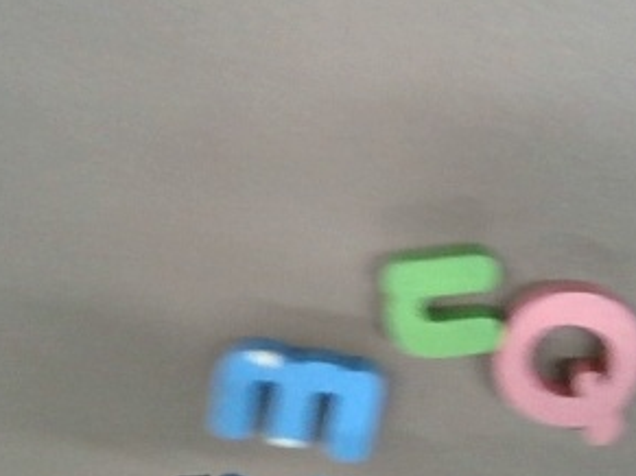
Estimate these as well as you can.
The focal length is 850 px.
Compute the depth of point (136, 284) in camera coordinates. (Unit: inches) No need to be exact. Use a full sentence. Seen from the camera, point (136, 284) lies at a depth of 8 in.
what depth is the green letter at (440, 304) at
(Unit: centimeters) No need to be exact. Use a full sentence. The green letter at (440, 304) sits 19 cm from the camera.
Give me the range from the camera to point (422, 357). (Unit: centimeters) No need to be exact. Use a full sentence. The camera is separated from point (422, 357) by 20 cm.
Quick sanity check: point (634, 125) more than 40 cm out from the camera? no
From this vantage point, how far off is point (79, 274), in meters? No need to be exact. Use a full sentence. The range from the camera to point (79, 274) is 0.20 m.
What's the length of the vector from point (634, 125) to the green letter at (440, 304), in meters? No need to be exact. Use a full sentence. The distance from point (634, 125) to the green letter at (440, 304) is 0.06 m.
